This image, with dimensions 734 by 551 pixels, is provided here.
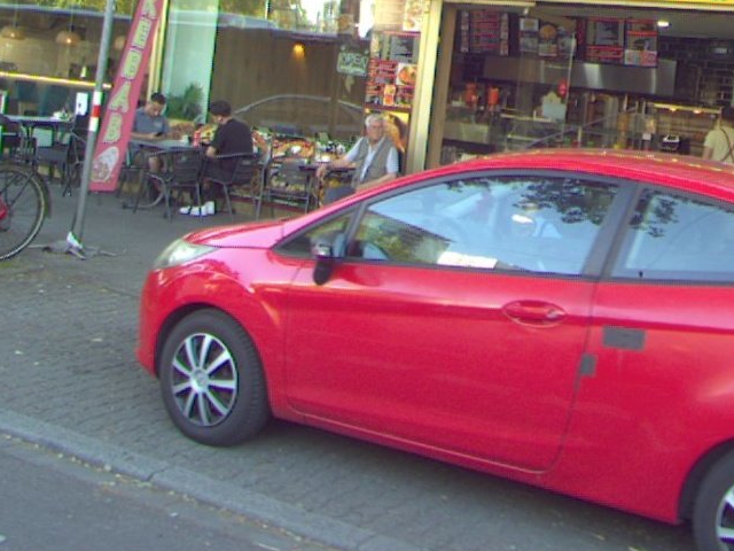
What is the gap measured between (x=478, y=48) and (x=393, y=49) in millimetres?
3473

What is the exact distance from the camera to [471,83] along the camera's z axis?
58.0 feet

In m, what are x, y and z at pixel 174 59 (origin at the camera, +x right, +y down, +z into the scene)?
(-2.25, -2.46, 13.42)

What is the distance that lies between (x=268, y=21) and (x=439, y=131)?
11.5ft

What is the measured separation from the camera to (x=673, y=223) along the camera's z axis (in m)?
4.66

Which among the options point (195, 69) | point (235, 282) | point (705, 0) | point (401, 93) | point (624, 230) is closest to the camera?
point (624, 230)

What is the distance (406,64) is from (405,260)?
268 inches

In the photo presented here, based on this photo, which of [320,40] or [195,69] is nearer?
[320,40]

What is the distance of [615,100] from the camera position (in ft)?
52.1

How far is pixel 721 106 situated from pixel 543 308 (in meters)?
12.2

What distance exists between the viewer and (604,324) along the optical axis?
4103 mm

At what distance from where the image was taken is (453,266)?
15.7 feet

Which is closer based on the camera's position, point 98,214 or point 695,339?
point 695,339

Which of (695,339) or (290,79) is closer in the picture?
(695,339)

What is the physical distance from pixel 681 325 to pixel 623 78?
11836 mm

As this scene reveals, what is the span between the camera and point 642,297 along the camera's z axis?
4.06 m

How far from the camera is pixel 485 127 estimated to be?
1694cm

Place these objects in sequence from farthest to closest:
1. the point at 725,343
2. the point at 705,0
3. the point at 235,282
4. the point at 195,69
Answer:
the point at 195,69 > the point at 705,0 > the point at 235,282 > the point at 725,343

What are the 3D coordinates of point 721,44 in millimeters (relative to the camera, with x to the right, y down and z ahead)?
(5017, -3114, 15338)

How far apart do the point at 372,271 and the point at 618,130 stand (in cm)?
1171

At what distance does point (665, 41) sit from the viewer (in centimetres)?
1580

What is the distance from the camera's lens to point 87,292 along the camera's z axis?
309 inches

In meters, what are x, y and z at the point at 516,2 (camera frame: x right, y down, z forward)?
(1.44, -2.51, 10.56)
